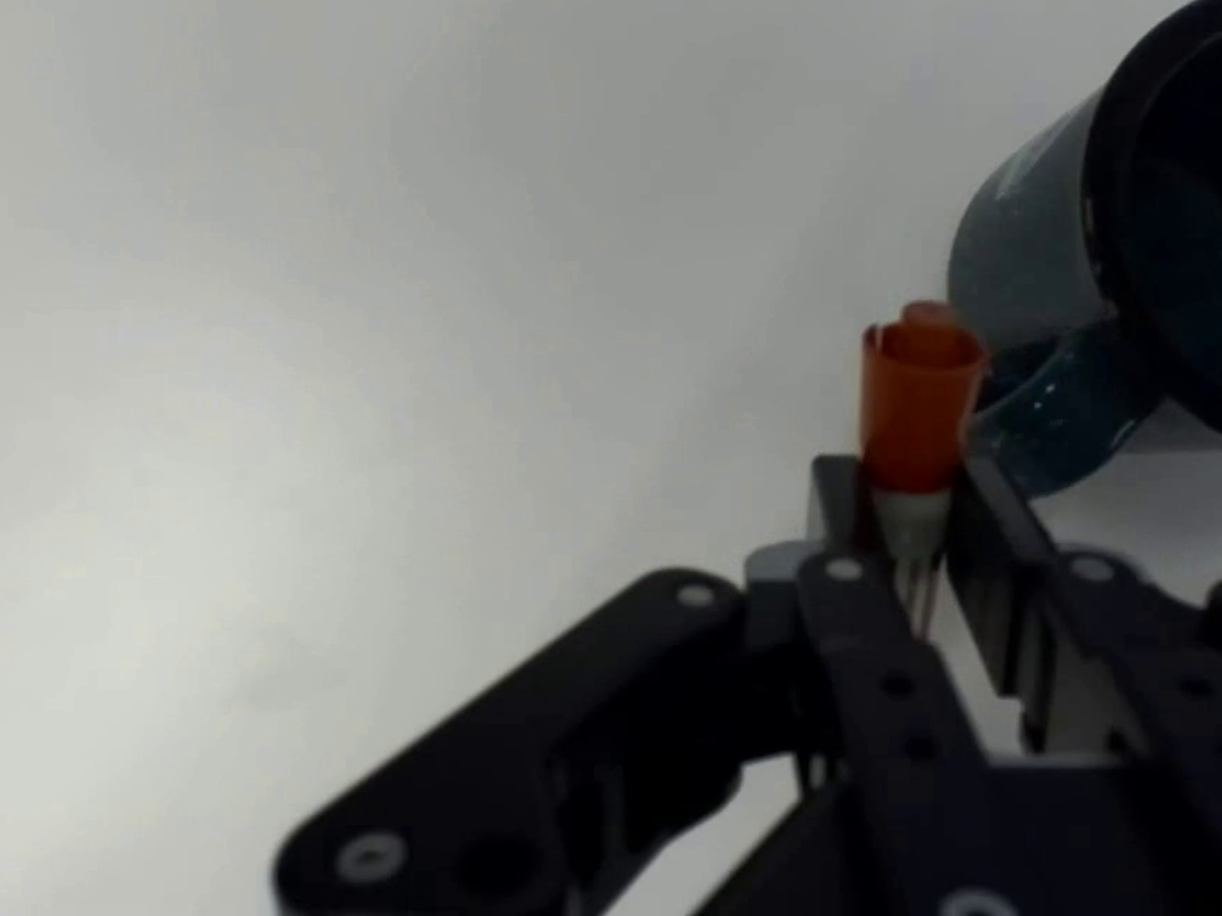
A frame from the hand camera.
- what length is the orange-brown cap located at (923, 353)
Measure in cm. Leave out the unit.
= 3.0
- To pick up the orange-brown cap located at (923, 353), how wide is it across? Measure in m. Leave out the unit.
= 0.017
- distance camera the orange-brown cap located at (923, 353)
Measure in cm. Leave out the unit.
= 16.2
